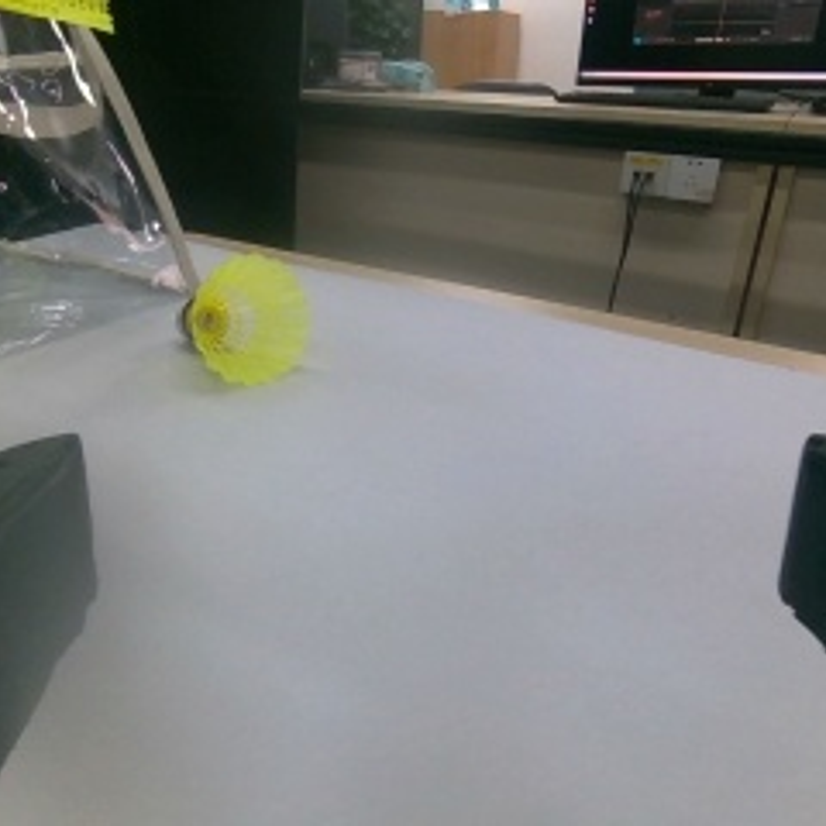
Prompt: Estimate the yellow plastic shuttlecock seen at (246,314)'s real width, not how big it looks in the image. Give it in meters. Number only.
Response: 0.060

